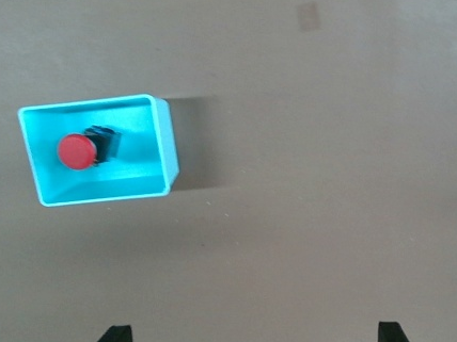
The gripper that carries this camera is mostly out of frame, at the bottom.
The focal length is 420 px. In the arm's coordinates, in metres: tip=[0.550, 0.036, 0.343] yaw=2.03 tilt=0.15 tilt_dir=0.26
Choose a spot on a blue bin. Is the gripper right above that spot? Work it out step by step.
Blue bin: pixel (142, 169)
Going straight down, the gripper lands at: (283, 161)
Gap right in the image: about -0.174 m
Gap up in the image: about -0.007 m
Image right, in the arm's axes = (cos(yaw), sin(yaw)) = (cos(2.03), sin(2.03)) = (-0.443, 0.896)
Image up, in the arm's axes = (-sin(yaw), cos(yaw)) = (-0.896, -0.443)
Move = gap right * image right + gap up * image up = -0.174 * (-0.443, 0.896) + (-0.007) * (-0.896, -0.443) = (0.083, -0.153) m
New position = tip + move = (0.550, 0.036) + (0.083, -0.153) = (0.633, -0.117) m
Distance to move = sqrt(0.083^2 + (-0.153)^2) = 0.174 m
Lined up (within 0.02 m)? 0.174 >= 0.02, so no
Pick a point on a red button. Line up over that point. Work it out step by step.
Red button: pixel (75, 148)
Going straight down, the gripper lands at: (283, 161)
Gap right in the image: about -0.212 m
Gap up in the image: about 0.033 m
Image right, in the arm's axes = (cos(yaw), sin(yaw)) = (cos(2.03), sin(2.03)) = (-0.443, 0.896)
Image up, in the arm's axes = (-sin(yaw), cos(yaw)) = (-0.896, -0.443)
Move = gap right * image right + gap up * image up = -0.212 * (-0.443, 0.896) + 0.033 * (-0.896, -0.443) = (0.064, -0.205) m
New position = tip + move = (0.550, 0.036) + (0.064, -0.205) = (0.614, -0.169) m
Distance to move = sqrt(0.064^2 + (-0.205)^2) = 0.215 m
Already lined up (within 0.02 m)? 0.215 >= 0.02, so no
